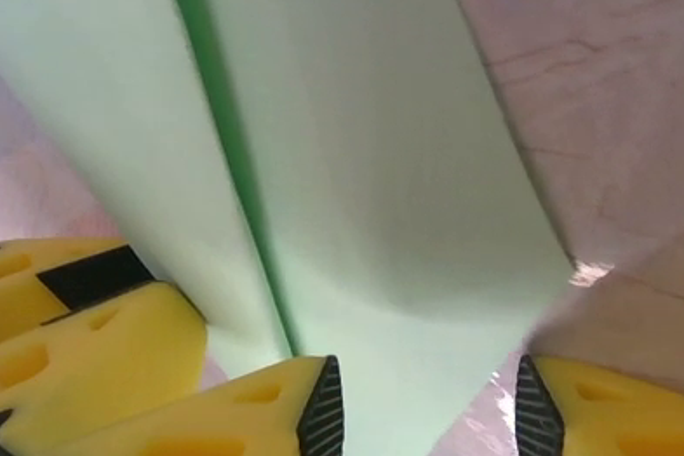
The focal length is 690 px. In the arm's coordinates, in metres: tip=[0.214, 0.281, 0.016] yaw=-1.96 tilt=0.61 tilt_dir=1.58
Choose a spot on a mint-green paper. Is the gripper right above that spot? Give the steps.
Mint-green paper: pixel (411, 251)
Going straight down, the gripper lands at: (458, 343)
Gap right in the picture ≈ -0.008 m
Gap up in the picture ≈ 0.016 m
Picture right, in the arm's axes = (cos(yaw), sin(yaw)) = (cos(-1.96), sin(-1.96)) = (-0.379, -0.925)
Picture up, in the arm's axes = (-sin(yaw), cos(yaw)) = (0.925, -0.379)
Move = gap right × picture right + gap up × picture up = -0.008 × (-0.379, -0.925) + 0.016 × (0.925, -0.379) = (0.018, 0.001) m
Goal = tip + move = (0.214, 0.281) + (0.018, 0.001) = (0.232, 0.282) m
Distance to move = √(0.018² + 0.001²) = 0.018 m
Lined up (within 0.02 m)? 0.018 < 0.02, so yes
